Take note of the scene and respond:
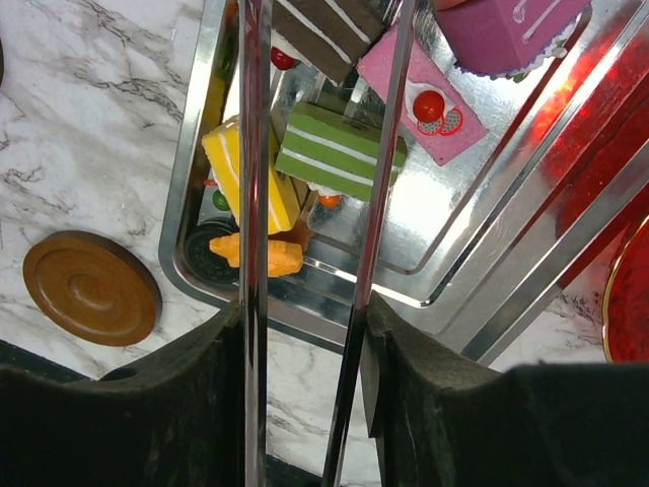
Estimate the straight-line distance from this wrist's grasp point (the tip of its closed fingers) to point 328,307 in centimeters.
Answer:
15.7

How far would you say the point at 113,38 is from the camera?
219 mm

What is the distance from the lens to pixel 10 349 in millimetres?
388

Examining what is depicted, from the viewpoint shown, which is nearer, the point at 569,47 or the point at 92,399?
the point at 92,399

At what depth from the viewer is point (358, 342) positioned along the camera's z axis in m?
0.121

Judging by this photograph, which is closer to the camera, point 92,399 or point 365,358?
point 92,399

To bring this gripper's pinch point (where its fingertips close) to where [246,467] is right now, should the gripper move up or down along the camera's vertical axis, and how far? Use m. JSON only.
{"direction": "down", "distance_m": 0.043}

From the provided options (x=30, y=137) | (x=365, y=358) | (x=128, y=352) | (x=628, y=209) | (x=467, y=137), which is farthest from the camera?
(x=128, y=352)

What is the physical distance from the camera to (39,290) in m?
0.318

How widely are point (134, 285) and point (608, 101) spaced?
0.326 meters

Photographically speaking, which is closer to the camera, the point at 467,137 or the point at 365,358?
the point at 365,358

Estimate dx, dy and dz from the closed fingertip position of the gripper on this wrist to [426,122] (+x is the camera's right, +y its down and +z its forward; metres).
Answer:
(0.052, -0.073, 0.029)

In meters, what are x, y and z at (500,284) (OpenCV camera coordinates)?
(0.119, 0.027, 0.272)

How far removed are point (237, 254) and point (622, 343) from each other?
0.256m

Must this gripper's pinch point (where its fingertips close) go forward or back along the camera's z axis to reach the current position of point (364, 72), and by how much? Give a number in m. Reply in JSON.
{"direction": "forward", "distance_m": 0.031}

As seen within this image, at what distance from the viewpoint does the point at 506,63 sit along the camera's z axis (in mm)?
164

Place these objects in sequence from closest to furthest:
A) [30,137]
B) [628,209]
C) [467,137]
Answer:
1. [467,137]
2. [628,209]
3. [30,137]

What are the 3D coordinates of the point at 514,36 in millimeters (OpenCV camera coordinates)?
(73, -82, 154)

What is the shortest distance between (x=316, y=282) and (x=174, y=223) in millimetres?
106

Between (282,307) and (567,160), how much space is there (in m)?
0.211

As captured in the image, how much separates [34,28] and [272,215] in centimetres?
16.8

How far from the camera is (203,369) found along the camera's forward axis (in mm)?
76

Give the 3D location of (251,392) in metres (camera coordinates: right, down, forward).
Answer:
(-0.022, 0.043, 0.118)

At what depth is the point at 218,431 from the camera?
3.21 inches

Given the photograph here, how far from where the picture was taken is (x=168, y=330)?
0.342m

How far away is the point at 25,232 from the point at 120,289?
8.3 cm

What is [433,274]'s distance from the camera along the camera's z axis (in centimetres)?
27.5
